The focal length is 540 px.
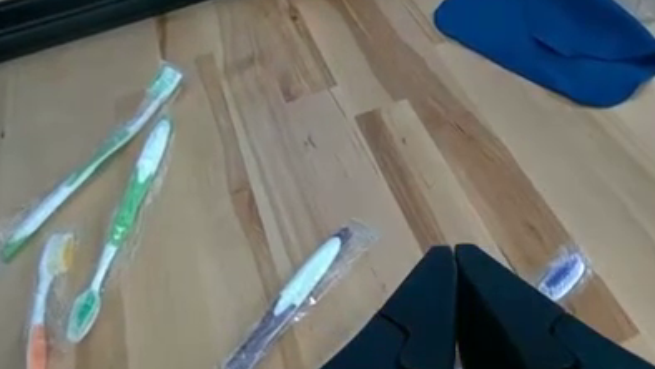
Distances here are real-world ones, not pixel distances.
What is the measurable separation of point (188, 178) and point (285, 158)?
0.07 metres

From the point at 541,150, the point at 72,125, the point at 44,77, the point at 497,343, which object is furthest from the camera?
the point at 44,77

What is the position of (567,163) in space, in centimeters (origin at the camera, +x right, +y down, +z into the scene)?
(16.3, -1.4, 34.8)

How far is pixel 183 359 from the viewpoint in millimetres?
320

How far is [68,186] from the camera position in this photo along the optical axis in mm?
415

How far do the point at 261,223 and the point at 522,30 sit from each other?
26.5 cm

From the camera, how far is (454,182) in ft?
1.18

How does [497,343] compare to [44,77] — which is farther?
[44,77]

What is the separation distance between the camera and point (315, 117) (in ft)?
1.38

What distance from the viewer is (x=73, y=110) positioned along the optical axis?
47.7cm

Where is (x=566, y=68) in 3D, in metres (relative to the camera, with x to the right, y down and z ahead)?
(0.186, -0.090, 0.397)

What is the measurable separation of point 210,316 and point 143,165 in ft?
0.44

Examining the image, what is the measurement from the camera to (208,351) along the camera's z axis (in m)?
0.32

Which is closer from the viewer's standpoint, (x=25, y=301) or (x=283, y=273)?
(x=283, y=273)

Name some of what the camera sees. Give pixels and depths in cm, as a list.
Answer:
- white brush [296,296]: 32.1 cm

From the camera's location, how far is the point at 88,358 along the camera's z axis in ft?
1.09

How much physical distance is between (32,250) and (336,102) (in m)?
0.23

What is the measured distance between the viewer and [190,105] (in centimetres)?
45.4
